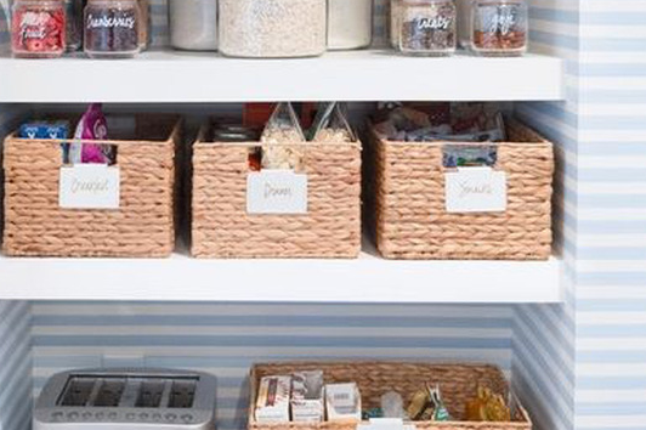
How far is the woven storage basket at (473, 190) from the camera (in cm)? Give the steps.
Edge pixels: (368, 188), (554, 188)
Physical span ≈ 27.0 cm
Span in the image = 554 - 368 = 186 px
Focal length ≈ 1330 px
Distance from the camera = focal length * physical span / span in the image = 1330 * 27.0 / 186 = 193.1 cm
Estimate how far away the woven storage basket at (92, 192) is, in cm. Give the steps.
Edge pixels: (2, 186), (179, 186)
Physical span ≈ 25.9 cm
Span in the image = 179 - 2 = 177 px
Distance from the camera = focal length * physical span / span in the image = 1330 * 25.9 / 177 = 194.6 cm
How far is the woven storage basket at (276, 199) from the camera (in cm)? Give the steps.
Edge pixels: (190, 197), (361, 197)
Physical span ≈ 25.0 cm
Span in the image = 361 - 190 = 171 px
Distance from the camera = focal length * physical span / span in the image = 1330 * 25.0 / 171 = 194.4 cm
